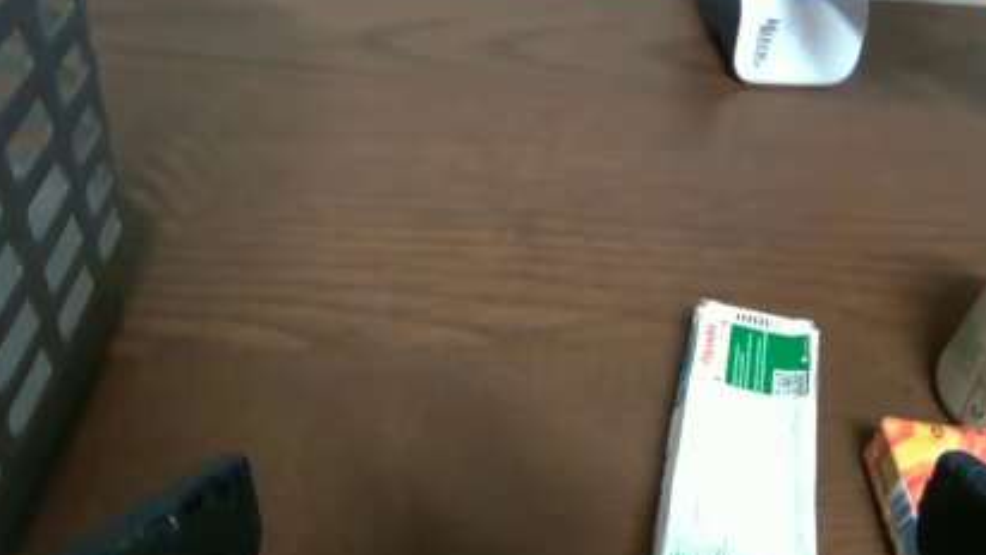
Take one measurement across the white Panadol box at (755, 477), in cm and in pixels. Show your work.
True size ≈ 5.3 cm
Edge pixels: (666, 465), (814, 485)
Size in the image = sqrt((814 - 666)^2 + (485 - 465)^2) = 149 px
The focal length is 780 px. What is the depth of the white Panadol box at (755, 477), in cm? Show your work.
Distance from the camera = focal length * true size / size in the image = 780 * 5.3 / 149 = 27.7 cm
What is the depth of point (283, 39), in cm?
50.3
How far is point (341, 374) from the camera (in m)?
0.318
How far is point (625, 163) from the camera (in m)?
0.445
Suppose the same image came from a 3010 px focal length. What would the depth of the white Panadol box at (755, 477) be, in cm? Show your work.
Distance from the camera = focal length * true size / size in the image = 3010 * 5.3 / 149 = 107.1 cm
